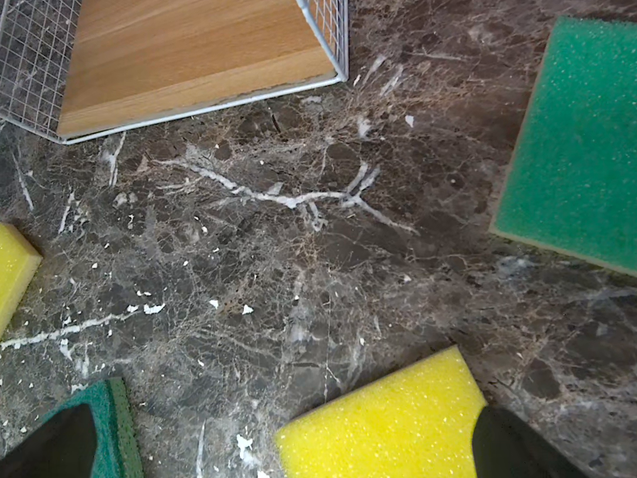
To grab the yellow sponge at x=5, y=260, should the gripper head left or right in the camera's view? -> left
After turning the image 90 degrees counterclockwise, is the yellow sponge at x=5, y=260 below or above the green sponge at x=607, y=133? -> below
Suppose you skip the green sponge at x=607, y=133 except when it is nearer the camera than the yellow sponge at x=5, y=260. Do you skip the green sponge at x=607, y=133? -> no
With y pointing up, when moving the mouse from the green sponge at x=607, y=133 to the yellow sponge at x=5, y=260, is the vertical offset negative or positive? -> negative
